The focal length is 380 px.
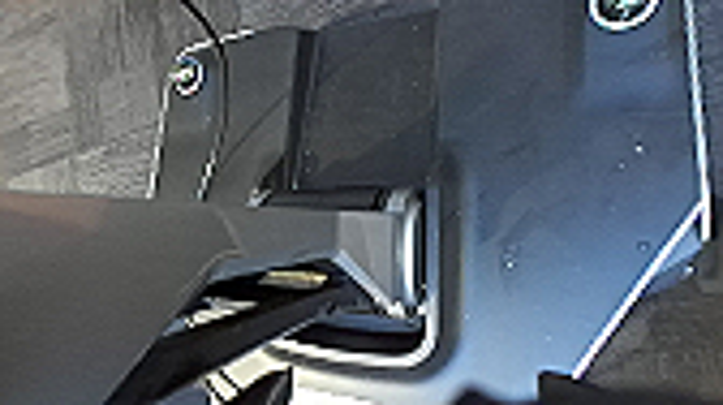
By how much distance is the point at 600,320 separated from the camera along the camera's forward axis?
326mm

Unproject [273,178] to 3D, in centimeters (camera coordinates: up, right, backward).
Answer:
(3.4, -9.9, -47.7)

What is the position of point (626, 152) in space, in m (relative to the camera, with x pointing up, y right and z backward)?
(0.048, 0.249, -0.338)

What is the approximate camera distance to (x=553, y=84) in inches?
14.59

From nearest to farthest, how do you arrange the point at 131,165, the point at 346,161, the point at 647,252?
the point at 647,252 < the point at 346,161 < the point at 131,165

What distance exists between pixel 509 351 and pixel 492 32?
12.82 inches

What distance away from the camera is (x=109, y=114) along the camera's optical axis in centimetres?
100.1

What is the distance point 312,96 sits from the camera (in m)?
0.513

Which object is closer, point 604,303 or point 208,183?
point 604,303

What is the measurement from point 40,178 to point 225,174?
37.74 inches

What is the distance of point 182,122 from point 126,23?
644 mm

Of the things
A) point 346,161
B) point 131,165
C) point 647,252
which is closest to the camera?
point 647,252

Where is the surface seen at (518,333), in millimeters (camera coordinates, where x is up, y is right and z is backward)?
(-118, 154, -344)

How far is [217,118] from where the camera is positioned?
0.529 meters

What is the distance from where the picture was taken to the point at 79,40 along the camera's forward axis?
1.041 meters

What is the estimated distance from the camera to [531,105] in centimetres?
37.7

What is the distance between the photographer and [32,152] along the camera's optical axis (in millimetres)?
1121

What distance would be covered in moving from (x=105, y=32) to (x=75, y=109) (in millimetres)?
233

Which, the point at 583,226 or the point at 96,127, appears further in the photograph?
the point at 96,127

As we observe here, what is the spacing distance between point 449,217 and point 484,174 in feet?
0.184

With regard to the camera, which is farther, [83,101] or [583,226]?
[83,101]

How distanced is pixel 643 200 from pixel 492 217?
126 millimetres

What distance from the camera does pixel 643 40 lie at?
1.124 feet
